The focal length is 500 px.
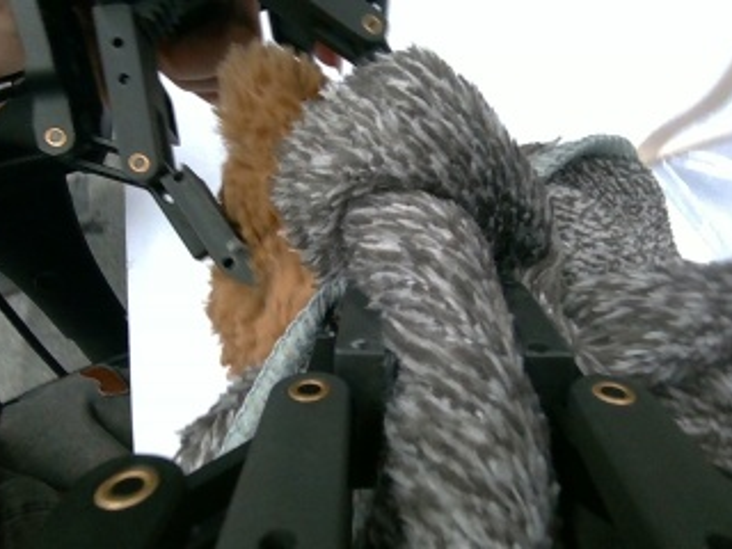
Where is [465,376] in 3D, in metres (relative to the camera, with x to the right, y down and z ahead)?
(0.014, 0.014, 0.070)

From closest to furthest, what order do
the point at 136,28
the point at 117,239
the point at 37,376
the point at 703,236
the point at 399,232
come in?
the point at 399,232, the point at 136,28, the point at 703,236, the point at 37,376, the point at 117,239

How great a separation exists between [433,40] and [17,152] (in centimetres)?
30.1

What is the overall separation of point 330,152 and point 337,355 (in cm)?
3.9

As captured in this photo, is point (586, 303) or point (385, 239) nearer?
point (385, 239)

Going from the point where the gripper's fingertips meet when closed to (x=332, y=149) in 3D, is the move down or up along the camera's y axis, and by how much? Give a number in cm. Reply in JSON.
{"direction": "up", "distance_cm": 3.0}

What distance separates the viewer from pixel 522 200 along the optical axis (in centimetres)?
9.6

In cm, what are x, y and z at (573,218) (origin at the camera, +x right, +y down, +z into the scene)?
(6.5, -1.7, 15.3)

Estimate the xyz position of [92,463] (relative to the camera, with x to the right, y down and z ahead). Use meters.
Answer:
(-0.176, 0.122, 0.325)

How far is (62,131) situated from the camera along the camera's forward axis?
5.38 inches

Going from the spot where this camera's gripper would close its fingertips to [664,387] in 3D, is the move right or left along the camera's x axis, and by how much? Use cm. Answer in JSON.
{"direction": "right", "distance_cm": 4.4}

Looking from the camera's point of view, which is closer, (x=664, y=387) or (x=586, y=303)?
(x=664, y=387)

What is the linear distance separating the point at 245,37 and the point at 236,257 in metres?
0.087

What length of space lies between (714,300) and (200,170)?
31.3 cm

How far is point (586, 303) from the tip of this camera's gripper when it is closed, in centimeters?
3.8

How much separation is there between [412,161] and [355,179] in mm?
11

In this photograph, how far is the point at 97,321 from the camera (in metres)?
0.509

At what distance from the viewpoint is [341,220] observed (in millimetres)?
94

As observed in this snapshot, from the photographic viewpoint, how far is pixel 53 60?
13.5 centimetres

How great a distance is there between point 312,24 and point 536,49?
259 millimetres

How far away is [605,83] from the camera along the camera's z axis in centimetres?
32.4

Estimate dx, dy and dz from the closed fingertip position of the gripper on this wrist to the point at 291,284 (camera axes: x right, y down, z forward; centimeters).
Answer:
(-3.3, -0.4, 2.6)

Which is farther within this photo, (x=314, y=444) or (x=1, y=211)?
(x=1, y=211)

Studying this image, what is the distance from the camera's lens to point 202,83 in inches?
7.68

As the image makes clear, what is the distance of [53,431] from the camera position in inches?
13.25

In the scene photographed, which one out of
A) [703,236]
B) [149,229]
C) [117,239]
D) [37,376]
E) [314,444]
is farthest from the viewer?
[117,239]

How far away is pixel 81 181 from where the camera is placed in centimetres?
141.3
